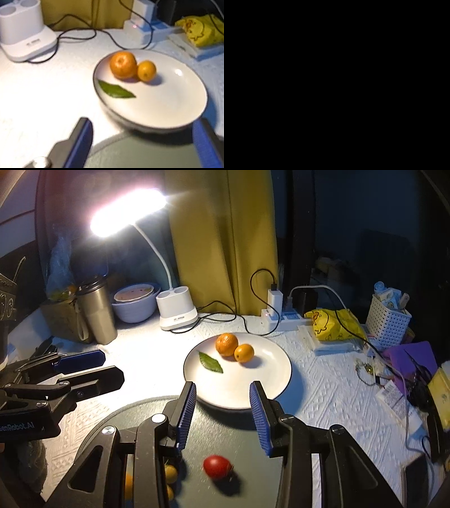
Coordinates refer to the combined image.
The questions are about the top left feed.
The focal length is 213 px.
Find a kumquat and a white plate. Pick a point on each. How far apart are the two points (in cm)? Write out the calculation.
Kumquat: at (146, 70), depth ≈ 33.3 cm
White plate: at (171, 102), depth ≈ 32.6 cm
Gap in the image plane ≈ 6.3 cm
Depth gap = 33.3 − 32.6 = 0.7 cm
Distance = √(gap in the image plane² + depth gap²) = √(6.3² + 0.7²) = 6.3 cm
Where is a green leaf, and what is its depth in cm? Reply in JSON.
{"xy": [116, 90], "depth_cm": 32.1}
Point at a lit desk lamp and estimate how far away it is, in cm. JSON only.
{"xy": [26, 40], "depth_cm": 35.2}
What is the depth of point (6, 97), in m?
0.258
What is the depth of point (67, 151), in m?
0.084
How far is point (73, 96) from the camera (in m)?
0.299
